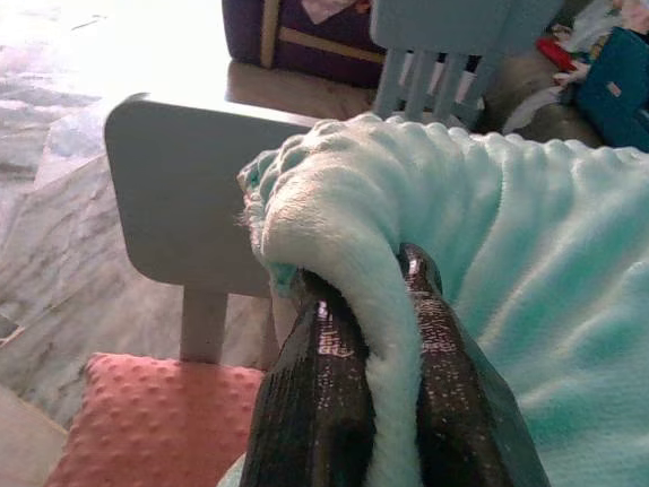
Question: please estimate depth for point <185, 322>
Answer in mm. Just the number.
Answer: 505

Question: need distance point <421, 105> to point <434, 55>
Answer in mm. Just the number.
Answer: 125

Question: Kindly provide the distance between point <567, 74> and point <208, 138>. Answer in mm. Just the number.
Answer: 1056

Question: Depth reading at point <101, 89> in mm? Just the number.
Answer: 1539

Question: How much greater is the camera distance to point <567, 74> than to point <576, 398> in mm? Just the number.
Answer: 1022

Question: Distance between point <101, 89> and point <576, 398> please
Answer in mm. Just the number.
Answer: 1736

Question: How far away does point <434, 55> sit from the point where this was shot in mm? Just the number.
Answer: 1117

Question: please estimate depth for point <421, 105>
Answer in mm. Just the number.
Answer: 1187

